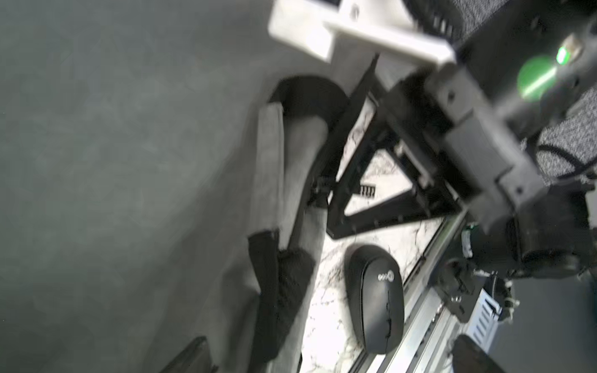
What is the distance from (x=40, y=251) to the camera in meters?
0.16

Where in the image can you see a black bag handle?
(284,294)

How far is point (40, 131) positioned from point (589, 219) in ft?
1.42

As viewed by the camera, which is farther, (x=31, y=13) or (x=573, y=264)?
(x=573, y=264)

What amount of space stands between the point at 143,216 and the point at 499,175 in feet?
0.65

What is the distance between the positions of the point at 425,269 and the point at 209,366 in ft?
1.01

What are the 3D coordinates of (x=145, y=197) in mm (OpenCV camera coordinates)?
(-97, 7, 192)

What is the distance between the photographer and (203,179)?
0.699 feet

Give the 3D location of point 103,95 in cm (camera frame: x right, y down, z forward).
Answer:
(-12.4, -5.5, 19.4)

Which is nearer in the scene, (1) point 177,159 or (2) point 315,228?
(2) point 315,228

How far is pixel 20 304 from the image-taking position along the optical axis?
0.498ft

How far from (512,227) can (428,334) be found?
0.15 metres

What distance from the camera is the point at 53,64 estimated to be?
0.19m

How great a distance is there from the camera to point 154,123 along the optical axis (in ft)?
0.67

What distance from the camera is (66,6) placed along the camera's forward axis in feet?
0.66

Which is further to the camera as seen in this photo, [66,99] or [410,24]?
[66,99]

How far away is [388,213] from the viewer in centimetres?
16.6

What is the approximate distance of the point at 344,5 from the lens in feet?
0.40
